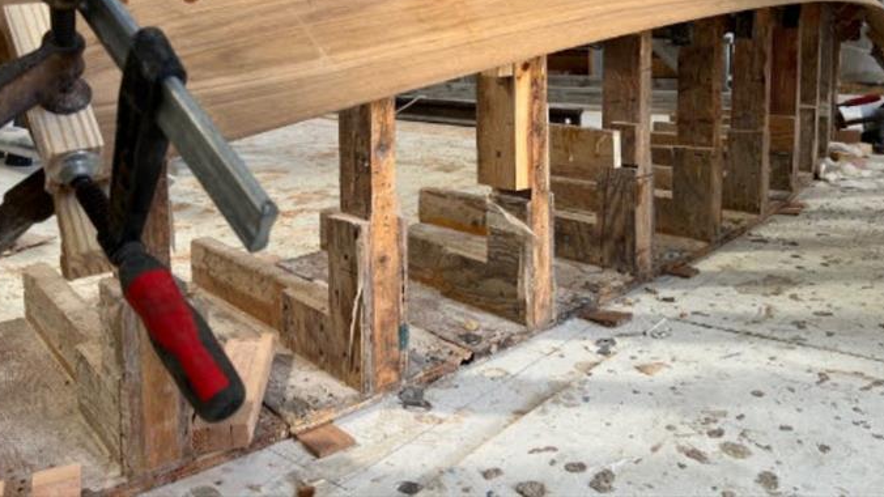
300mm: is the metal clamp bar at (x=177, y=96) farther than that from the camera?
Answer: Yes.
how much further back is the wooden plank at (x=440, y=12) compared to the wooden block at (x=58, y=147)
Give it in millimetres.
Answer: 645mm.
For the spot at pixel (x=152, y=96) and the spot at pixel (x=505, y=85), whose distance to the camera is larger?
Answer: The spot at pixel (x=505, y=85).
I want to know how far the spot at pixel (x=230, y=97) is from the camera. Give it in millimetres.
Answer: 1241mm.
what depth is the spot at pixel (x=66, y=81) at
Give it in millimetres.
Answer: 877mm.
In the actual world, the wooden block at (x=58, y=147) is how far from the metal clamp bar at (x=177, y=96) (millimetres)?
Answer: 189mm.
